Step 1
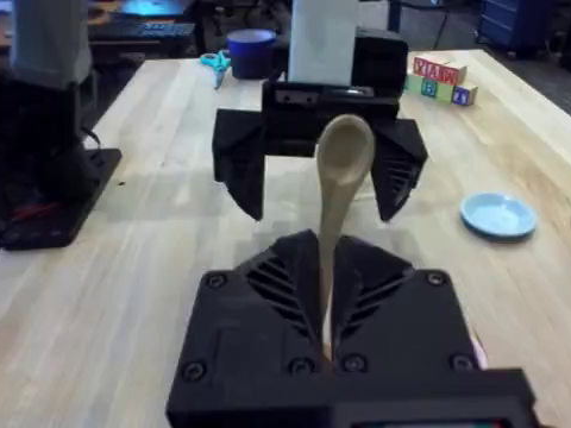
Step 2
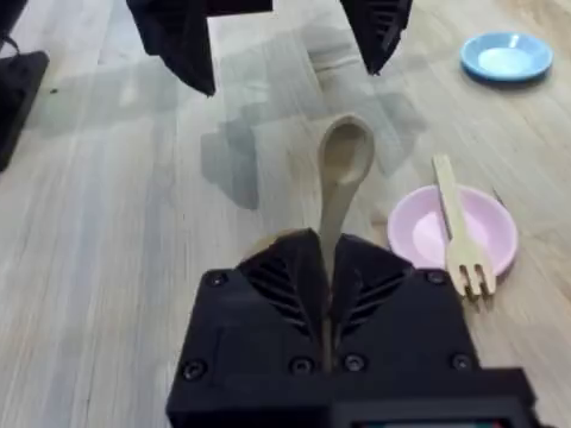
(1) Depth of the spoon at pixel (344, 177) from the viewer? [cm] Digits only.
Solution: 20.7
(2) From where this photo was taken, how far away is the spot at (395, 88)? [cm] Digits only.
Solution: 39.0
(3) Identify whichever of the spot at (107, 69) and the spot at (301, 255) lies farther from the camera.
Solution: spot at (107, 69)
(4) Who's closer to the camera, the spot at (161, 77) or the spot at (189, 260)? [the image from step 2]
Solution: spot at (189, 260)
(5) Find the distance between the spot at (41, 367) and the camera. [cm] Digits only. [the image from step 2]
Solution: 27.1
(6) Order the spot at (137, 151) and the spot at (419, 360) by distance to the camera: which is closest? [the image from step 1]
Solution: spot at (419, 360)
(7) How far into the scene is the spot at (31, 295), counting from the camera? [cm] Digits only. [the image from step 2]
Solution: 30.8
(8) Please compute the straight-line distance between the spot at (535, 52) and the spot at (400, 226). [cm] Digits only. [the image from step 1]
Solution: 388.5
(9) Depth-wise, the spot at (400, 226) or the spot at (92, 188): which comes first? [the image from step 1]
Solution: spot at (400, 226)
